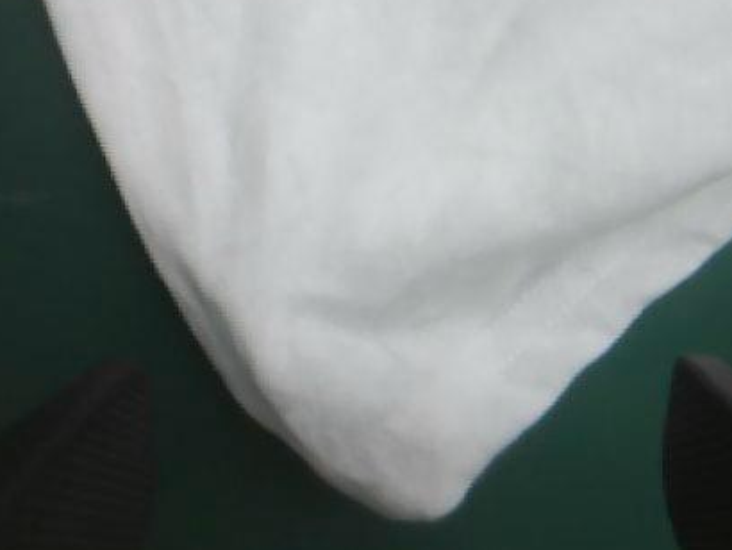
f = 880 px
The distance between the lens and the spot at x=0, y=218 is 0.16 meters.
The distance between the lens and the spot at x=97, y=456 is 0.10 meters.
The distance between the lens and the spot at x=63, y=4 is 0.15 meters.
